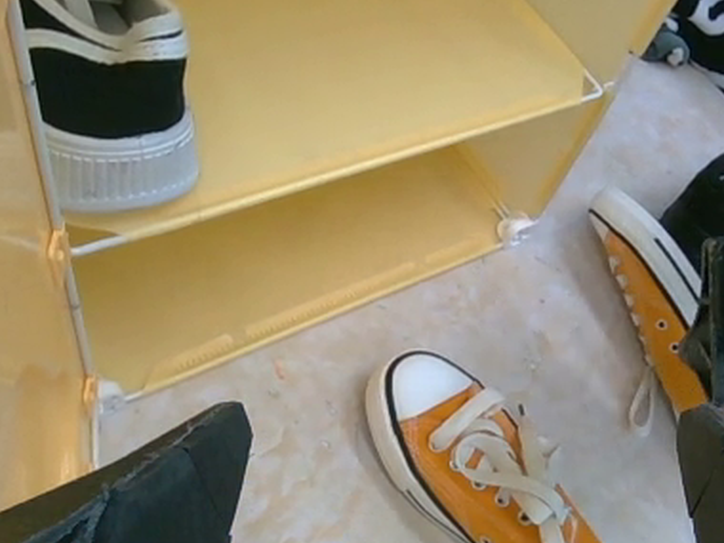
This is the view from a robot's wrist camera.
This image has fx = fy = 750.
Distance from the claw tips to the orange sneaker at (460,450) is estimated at 301 mm.
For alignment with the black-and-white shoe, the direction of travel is left.
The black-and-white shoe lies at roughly 309 mm from the camera.
